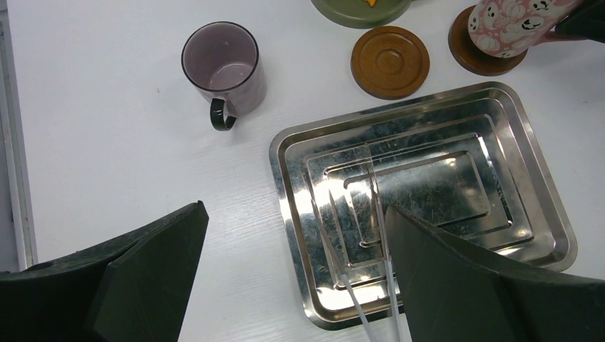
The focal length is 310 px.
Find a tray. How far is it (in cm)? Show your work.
Pixel: (448, 142)
Opposite edges: (287, 235), (546, 167)
Span in pixels = √((546 - 287)² + (235 - 167)²) = 268 px
Physical span ≈ 34.6 cm
Depth = focal length · physical span / span in pixels = 310 · 34.6 / 268 = 40.0 cm
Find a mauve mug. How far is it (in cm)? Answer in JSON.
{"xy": [221, 56], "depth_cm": 40.2}
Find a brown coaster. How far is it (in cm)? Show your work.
Pixel: (389, 58)
Opposite edges: (351, 63), (429, 63)
Span in pixels = 429 - 351 = 78 px
Physical span ≈ 10.8 cm
Depth = focal length · physical span / span in pixels = 310 · 10.8 / 78 = 42.9 cm
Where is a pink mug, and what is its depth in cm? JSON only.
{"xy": [511, 24], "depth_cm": 35.1}
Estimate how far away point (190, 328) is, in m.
0.375
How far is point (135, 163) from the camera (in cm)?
41.5
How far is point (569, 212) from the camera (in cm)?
39.6
